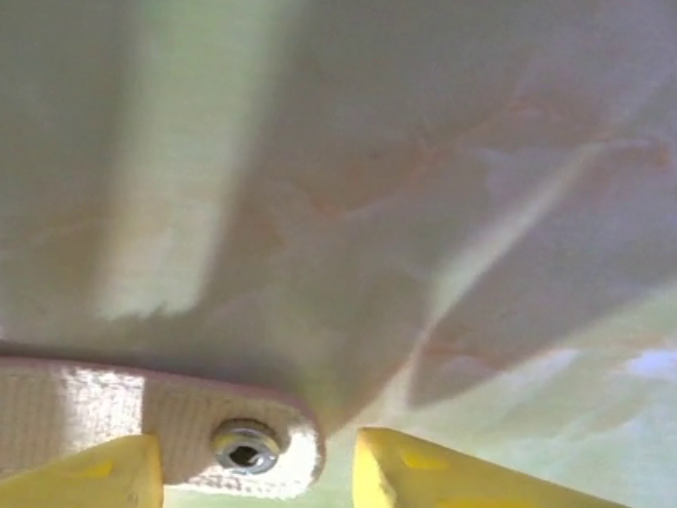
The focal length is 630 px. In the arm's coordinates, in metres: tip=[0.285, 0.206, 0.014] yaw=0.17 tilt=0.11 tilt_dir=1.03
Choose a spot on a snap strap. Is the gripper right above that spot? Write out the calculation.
Snap strap: at (80, 426)
Where the gripper would land: (257, 453)
Gap right in the image ≈ -0.025 m
Gap up in the image ≈ 0.006 m
Image right, in the arm's axes = (cos(yaw), sin(yaw)) = (cos(0.17), sin(0.17)) = (0.986, 0.169)
Image up, in the arm's axes = (-sin(yaw), cos(yaw)) = (-0.169, 0.986)
Move = gap right × image right + gap up × image up = -0.025 × (0.986, 0.169) + 0.006 × (-0.169, 0.986) = (-0.026, 0.002) m
Goal = tip + move = (0.285, 0.206) + (-0.026, 0.002) = (0.259, 0.208) m
Distance to move = √((-0.026)² + 0.002²) = 0.026 m
Lined up (within 0.02 m)? 0.026 ≥ 0.02, so no
